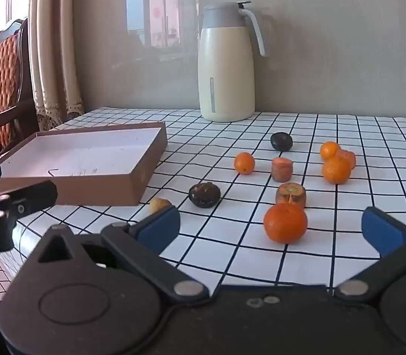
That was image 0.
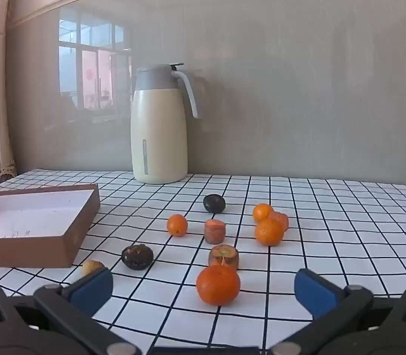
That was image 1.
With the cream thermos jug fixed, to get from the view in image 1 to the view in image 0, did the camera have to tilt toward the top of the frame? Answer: no
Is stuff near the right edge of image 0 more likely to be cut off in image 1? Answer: no
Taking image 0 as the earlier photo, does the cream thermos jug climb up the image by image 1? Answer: no
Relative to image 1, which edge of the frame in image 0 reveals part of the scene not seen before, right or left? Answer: left
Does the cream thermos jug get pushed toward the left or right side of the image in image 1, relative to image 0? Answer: left
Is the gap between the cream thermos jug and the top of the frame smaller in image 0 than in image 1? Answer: yes
